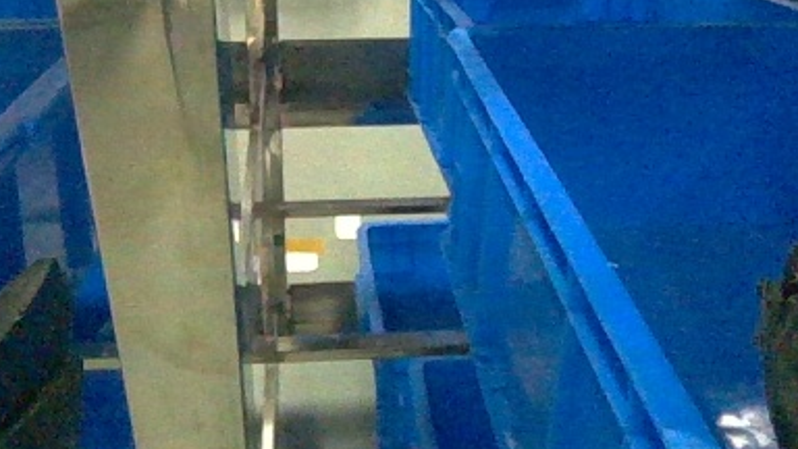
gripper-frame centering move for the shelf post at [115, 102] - 6.8 cm left and 4.0 cm down.
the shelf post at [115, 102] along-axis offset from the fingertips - 11.2 cm.
